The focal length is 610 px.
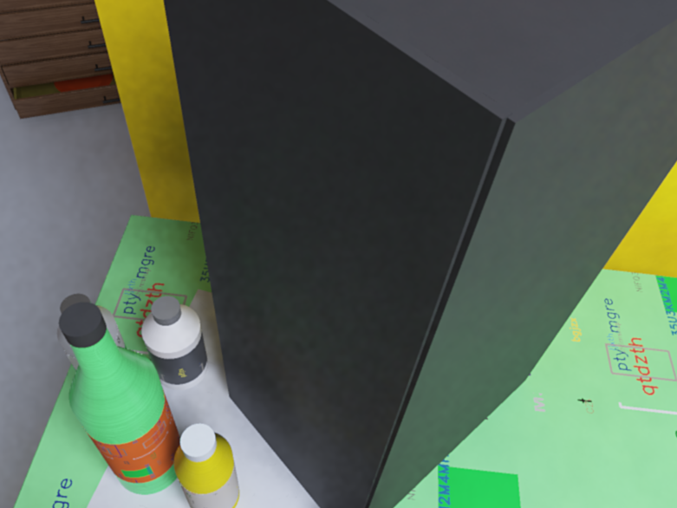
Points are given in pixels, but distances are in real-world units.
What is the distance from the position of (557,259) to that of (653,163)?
9.6cm

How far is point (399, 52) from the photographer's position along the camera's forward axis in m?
0.22

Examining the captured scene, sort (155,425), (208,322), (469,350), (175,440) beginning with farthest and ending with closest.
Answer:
(208,322) > (175,440) > (155,425) > (469,350)

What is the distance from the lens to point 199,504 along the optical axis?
60.6 centimetres

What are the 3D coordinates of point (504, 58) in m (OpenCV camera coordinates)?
(0.059, -0.070, 0.218)

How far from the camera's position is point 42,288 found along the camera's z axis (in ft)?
6.09

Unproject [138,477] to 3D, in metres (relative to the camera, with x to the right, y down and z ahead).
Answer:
(-0.202, 0.226, 0.621)

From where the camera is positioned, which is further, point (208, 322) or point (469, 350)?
point (208, 322)

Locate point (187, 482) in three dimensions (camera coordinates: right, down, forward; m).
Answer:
(-0.139, 0.210, 0.565)

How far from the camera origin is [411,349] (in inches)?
12.71

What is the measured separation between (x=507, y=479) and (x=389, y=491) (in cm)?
20.7

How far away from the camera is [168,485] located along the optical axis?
67.4 cm

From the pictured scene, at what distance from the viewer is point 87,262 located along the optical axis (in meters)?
1.92

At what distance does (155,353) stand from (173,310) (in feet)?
0.19

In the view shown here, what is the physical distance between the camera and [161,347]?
0.67 metres

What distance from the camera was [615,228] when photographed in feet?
1.58

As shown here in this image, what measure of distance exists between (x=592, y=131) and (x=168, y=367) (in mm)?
561

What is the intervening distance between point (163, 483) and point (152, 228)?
0.38 metres

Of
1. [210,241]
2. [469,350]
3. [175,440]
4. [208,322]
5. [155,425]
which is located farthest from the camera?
[208,322]

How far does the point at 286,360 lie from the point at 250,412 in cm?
22.5

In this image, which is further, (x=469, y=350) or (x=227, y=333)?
(x=227, y=333)

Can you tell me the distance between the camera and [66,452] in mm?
691
